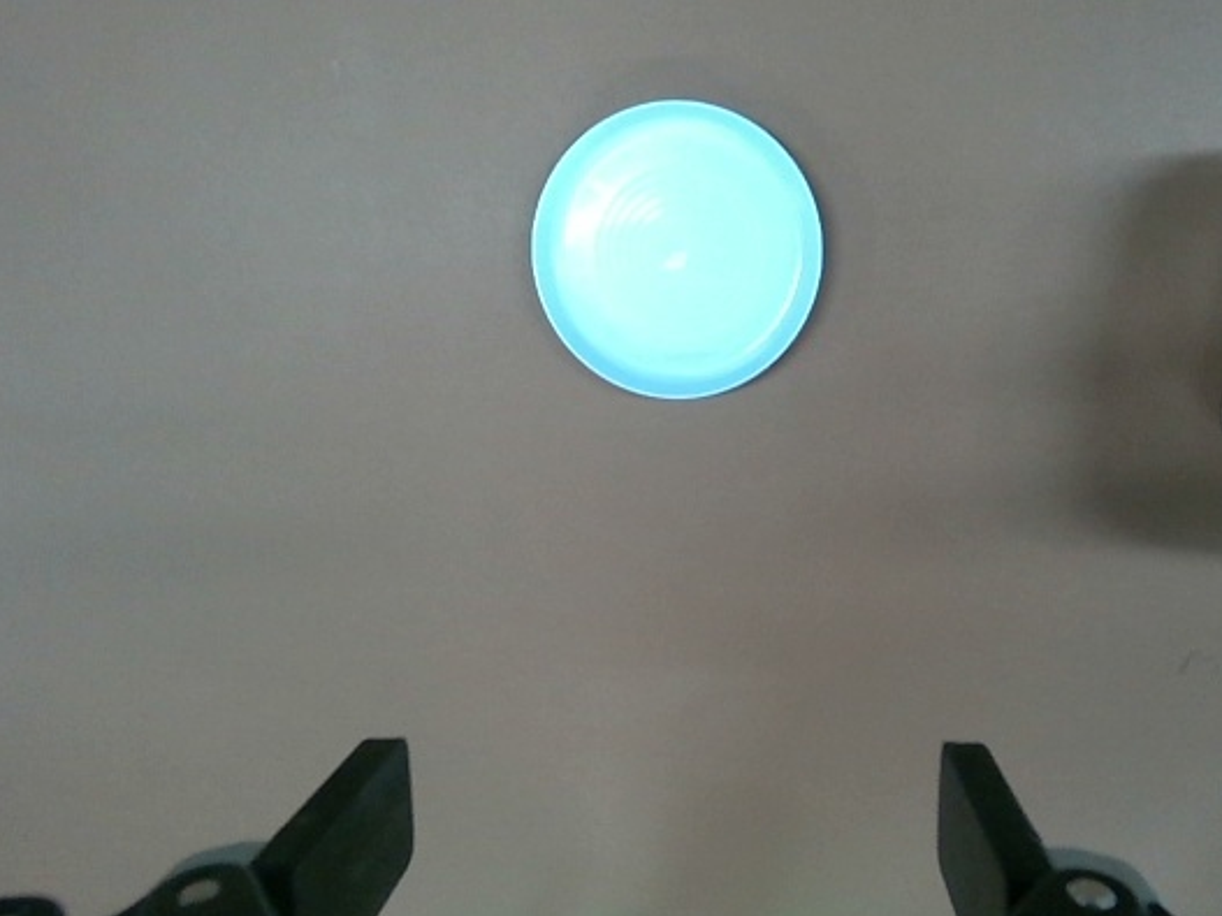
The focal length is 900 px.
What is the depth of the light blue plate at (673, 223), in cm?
56.3
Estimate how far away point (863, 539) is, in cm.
61.8
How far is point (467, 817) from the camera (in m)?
0.683
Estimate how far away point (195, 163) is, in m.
0.593
